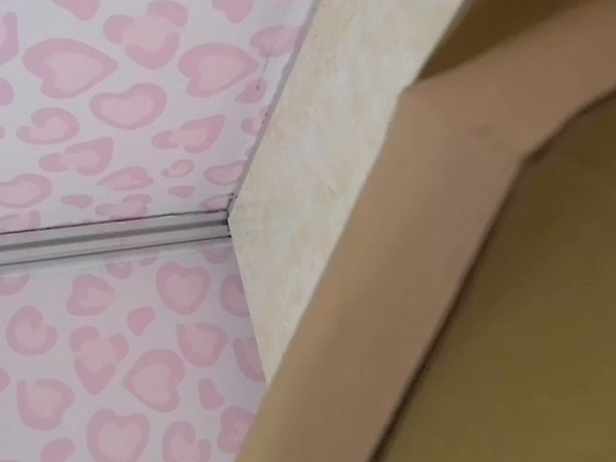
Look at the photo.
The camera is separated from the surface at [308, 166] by 54 cm.
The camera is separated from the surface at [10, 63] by 51 cm.
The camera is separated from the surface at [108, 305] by 77 cm.
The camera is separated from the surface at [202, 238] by 83 cm.
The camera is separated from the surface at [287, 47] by 59 cm.
